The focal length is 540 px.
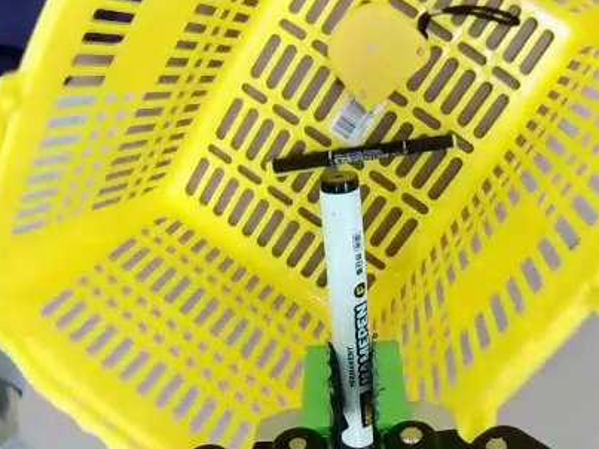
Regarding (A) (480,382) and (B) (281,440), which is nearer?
(B) (281,440)

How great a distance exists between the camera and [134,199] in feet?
1.253

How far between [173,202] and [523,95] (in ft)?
0.889

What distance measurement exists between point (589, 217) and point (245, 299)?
0.815ft

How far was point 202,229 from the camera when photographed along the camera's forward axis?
0.415 m

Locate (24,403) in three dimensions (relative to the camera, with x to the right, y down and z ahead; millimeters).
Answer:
(-338, 220, 578)

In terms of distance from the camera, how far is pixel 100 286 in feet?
1.069

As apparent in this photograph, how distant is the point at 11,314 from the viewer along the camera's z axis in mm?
273

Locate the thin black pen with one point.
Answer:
[366, 152]

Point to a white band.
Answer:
(348, 272)

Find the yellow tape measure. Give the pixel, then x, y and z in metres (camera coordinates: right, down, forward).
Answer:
[378,48], at (0.049, -0.111, 0.325)

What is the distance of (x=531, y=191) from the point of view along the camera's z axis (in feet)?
0.871

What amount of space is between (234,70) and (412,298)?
0.661ft

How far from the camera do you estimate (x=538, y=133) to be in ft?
0.968

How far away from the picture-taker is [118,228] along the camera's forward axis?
0.364m

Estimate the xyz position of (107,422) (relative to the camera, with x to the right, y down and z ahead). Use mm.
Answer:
(-103, 106, 263)

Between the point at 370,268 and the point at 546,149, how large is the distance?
0.166 metres

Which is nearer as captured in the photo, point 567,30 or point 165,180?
point 567,30

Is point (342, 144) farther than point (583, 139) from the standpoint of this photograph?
Yes

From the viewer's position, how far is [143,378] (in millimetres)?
294
